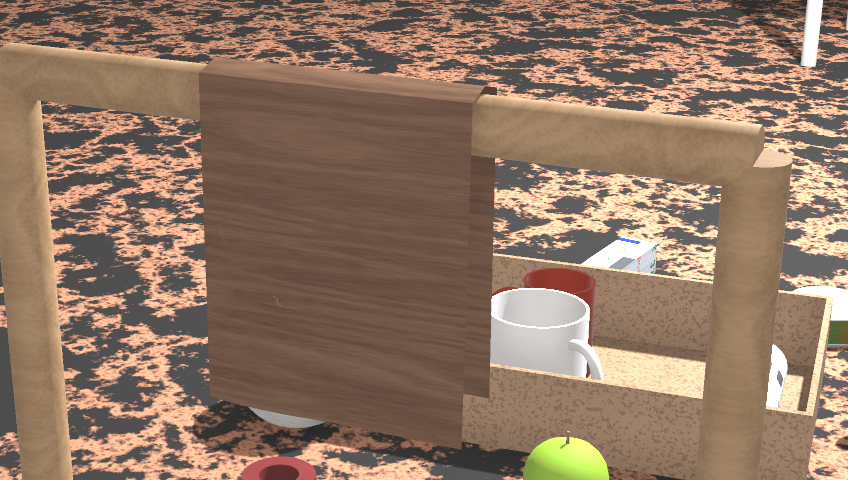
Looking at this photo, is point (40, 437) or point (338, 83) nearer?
point (338, 83)

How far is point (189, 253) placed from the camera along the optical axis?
5.310ft

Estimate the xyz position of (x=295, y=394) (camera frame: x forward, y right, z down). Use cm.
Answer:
(67.1, -6.2, 7.5)

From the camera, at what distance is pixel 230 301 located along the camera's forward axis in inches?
26.41

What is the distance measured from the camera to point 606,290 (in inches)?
54.50

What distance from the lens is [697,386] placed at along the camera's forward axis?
1297 millimetres

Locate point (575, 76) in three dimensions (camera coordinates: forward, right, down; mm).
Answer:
(2478, 270, -291)

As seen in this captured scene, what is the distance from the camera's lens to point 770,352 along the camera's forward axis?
0.59 m

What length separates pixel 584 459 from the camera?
3.460 feet

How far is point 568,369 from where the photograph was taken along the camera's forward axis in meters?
1.19

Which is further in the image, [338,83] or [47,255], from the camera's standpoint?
[47,255]

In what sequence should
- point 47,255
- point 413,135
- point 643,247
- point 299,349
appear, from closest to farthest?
point 413,135, point 299,349, point 47,255, point 643,247

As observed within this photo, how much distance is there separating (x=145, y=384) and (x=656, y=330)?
0.50 meters

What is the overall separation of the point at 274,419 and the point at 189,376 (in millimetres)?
153

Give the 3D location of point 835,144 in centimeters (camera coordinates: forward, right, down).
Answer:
(208.4, 61.7, -14.3)

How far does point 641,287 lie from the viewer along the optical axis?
1.37m

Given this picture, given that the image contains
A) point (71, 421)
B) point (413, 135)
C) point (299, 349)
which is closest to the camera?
point (413, 135)

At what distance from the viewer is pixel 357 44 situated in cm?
271.0

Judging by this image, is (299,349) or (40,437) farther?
(40,437)

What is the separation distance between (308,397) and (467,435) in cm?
54.0

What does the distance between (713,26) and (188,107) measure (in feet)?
7.91

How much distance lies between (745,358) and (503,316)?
671 millimetres
